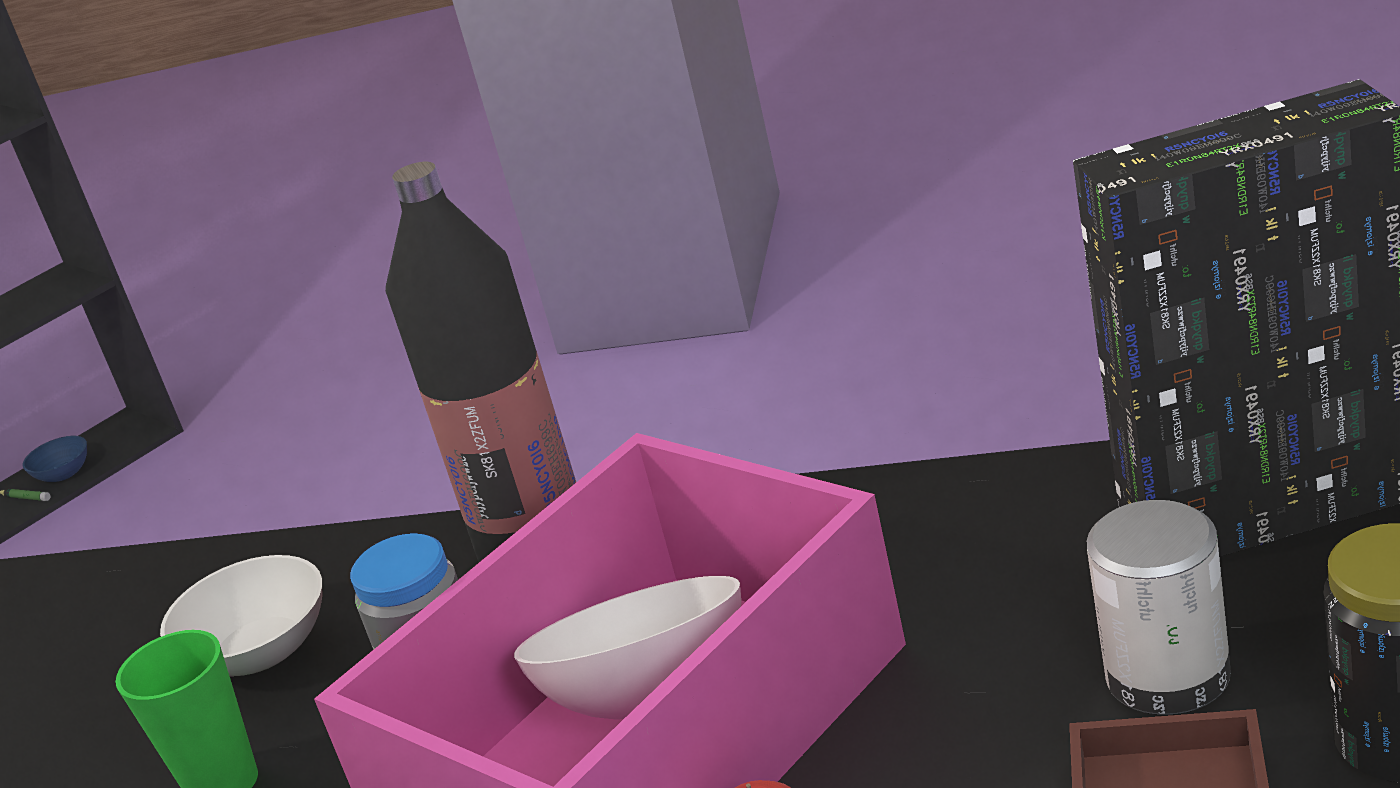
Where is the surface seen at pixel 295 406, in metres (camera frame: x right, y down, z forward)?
(-0.641, 0.020, 3.043)

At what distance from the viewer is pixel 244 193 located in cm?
388.4

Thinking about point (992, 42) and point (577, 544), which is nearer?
point (577, 544)

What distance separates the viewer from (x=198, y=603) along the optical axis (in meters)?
1.422

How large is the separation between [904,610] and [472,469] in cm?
32.4

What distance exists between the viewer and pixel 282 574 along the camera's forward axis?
143.3 centimetres

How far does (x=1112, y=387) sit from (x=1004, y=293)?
1649 millimetres

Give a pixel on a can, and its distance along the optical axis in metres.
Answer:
[1160, 606], 1.093 metres

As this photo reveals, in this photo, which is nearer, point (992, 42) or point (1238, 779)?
point (1238, 779)

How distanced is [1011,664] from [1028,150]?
2.157 metres

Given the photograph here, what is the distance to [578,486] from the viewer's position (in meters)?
1.272

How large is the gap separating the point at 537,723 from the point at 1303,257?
56.6 centimetres

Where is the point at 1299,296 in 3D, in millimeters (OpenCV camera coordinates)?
(365, -59, 1169)

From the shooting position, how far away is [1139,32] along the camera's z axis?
11.754ft

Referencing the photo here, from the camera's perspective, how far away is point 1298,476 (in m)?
1.234

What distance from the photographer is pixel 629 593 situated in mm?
1286

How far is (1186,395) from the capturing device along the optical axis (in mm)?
1189

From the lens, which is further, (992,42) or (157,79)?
(157,79)
